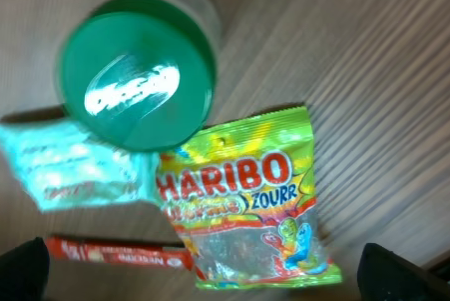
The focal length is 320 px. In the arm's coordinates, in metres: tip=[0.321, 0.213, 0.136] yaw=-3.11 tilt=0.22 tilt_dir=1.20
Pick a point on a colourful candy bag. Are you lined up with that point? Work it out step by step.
Colourful candy bag: pixel (233, 180)
Going straight down, the gripper lands at: (224, 60)
Gap right in the image ≈ 0.011 m
Gap up in the image ≈ -0.085 m
Image right, in the arm's axes = (cos(yaw), sin(yaw)) = (cos(-3.11), sin(-3.11)) = (-1.000, -0.032)
Image up, in the arm's axes = (-sin(yaw), cos(yaw)) = (0.032, -1.000)
Move = gap right * image right + gap up * image up = 0.011 * (-1.000, -0.032) + (-0.085) * (0.032, -1.000) = (-0.014, 0.085) m
Goal = tip + move = (0.321, 0.213) + (-0.014, 0.085) = (0.307, 0.298) m
Length of the move = sqrt((-0.014)^2 + 0.085^2) = 0.086 m
Lined up (within 0.02 m)? 0.086 >= 0.02, so no
